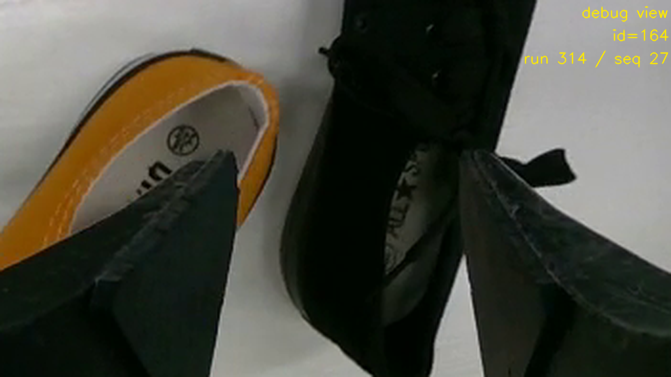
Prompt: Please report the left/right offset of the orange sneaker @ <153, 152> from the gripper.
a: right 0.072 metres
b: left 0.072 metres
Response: b

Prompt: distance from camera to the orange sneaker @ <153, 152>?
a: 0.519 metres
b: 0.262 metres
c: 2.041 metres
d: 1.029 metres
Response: b

